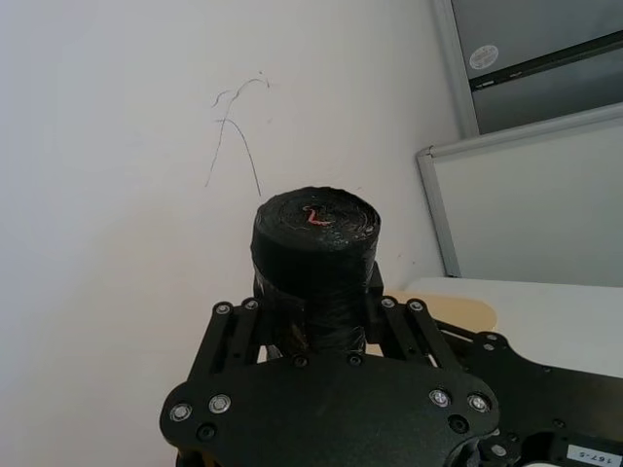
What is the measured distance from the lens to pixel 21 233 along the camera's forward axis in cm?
33.5

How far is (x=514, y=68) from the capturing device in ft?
4.644

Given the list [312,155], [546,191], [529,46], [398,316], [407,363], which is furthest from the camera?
[529,46]

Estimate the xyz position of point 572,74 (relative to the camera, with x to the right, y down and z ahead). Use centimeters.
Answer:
(92.4, -56.7, 133.6)

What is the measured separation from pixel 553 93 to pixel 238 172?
1375 mm

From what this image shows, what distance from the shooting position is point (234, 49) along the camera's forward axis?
532 millimetres

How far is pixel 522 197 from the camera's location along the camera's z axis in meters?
1.009

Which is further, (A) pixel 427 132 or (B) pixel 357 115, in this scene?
(A) pixel 427 132

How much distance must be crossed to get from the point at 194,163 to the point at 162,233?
100 mm

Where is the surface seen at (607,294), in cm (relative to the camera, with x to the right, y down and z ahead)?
(59.7, 11.9, 76.1)

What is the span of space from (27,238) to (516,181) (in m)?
1.046

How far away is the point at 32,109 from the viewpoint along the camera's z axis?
340 millimetres

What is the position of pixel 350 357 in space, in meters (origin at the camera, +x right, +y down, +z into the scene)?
(0.013, 0.041, 0.128)

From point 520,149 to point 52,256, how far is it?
1022mm

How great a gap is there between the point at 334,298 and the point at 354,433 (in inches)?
2.25

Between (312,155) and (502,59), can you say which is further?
(502,59)

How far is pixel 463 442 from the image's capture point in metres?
0.101

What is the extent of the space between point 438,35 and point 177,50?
1.142 m

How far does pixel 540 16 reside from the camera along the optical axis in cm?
131.5

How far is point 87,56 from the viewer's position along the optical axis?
37.7 centimetres

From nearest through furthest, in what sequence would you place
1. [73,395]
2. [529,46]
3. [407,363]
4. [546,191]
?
[407,363], [73,395], [546,191], [529,46]

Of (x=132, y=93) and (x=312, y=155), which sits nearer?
(x=132, y=93)

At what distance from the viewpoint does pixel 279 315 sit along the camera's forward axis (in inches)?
6.19
